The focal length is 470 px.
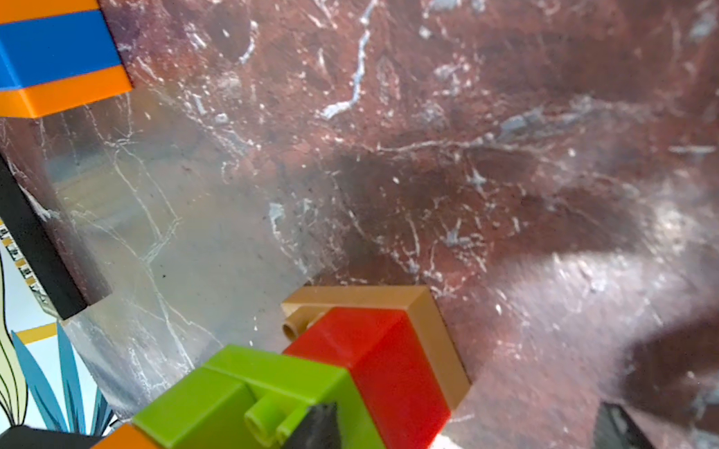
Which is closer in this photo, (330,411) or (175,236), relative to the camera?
(330,411)

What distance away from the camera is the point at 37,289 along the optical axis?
47.7cm

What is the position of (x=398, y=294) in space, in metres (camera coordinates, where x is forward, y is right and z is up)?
(0.132, 0.012, -0.017)

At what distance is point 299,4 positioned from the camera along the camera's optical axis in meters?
0.112

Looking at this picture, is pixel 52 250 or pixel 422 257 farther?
pixel 52 250

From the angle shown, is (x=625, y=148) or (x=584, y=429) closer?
(x=625, y=148)

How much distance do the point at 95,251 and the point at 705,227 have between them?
1.226 feet

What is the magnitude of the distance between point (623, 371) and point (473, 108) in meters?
0.061

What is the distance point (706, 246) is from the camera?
6.9cm

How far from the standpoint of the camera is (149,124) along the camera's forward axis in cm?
20.5

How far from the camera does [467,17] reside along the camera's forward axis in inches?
3.20

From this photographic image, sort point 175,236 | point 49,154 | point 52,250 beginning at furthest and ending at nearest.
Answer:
point 52,250 → point 49,154 → point 175,236

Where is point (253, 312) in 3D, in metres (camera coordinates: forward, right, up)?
(0.221, -0.042, -0.033)

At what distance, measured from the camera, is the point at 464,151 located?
97 mm

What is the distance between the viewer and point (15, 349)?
70.8 cm

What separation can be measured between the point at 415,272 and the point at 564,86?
0.067 meters

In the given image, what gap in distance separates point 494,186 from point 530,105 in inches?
0.78

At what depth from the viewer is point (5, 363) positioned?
705 millimetres

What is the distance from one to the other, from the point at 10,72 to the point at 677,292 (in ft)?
0.673

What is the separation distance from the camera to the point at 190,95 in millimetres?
171

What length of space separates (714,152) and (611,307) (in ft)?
0.122

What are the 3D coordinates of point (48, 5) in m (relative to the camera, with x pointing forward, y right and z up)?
(0.178, -0.103, 0.071)

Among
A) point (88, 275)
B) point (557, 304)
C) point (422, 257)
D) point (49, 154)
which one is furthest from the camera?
point (88, 275)
